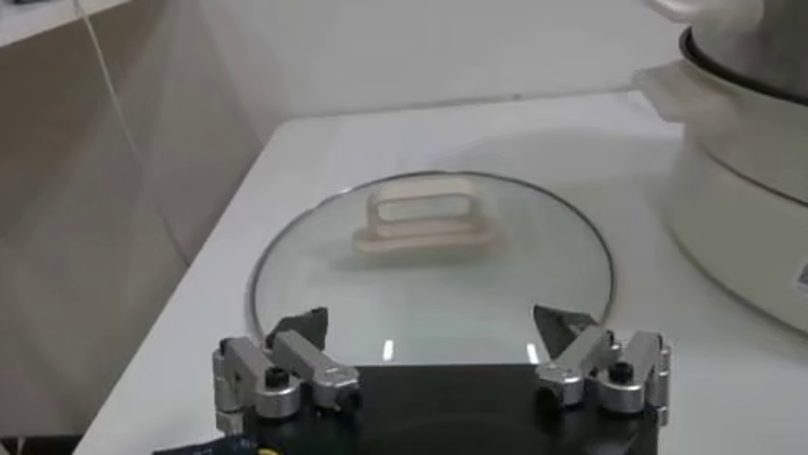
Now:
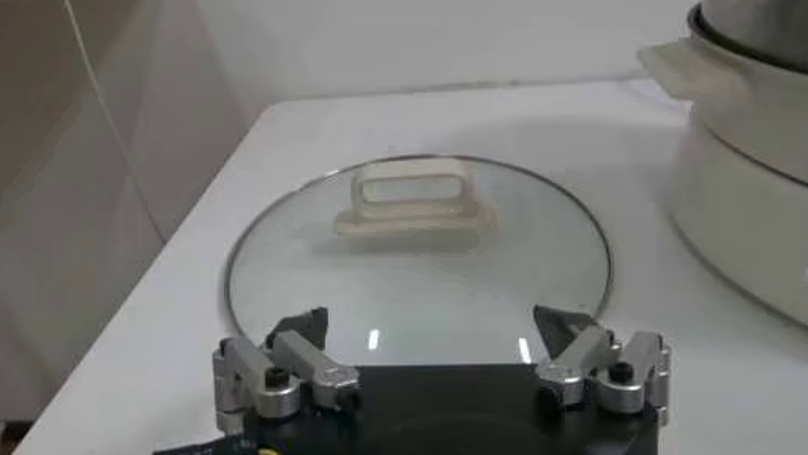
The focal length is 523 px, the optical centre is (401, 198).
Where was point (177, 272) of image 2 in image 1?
[203, 291]
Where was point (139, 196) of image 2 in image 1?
[155, 214]
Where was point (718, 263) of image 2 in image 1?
[715, 271]
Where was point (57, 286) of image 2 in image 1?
[76, 303]
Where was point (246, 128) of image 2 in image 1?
[259, 147]
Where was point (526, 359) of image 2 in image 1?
[531, 362]
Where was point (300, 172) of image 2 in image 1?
[315, 191]
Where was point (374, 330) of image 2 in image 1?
[389, 341]
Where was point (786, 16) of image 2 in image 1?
[768, 47]
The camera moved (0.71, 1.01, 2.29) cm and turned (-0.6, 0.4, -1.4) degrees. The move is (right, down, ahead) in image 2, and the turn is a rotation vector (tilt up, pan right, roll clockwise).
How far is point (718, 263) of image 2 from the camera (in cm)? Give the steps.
In image 1: (715, 271)
Lens distortion: small
Corrected for the turn = (715, 271) rotated by (0.6, -0.4, 1.4) degrees = (708, 273)
Parallax in x = 708 − 718 = -10 px
Pixels from centre = 708 − 401 = 307 px
Depth = (focal length × move right − pixels from centre × move ahead) / parallax = (523 × 0.71 − 307 × 2.29) / (-10) = (371.33 − 703.03) / (-10) = -331.7 / (-10) = 33.2 cm
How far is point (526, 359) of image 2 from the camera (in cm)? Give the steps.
In image 1: (531, 362)
Lens distortion: small
Corrected for the turn = (531, 362) rotated by (0.6, -0.4, 1.4) degrees = (523, 359)
Parallax in x = 523 − 526 = -3 px, too small to triangulate
Depth ≈ 30.3 cm
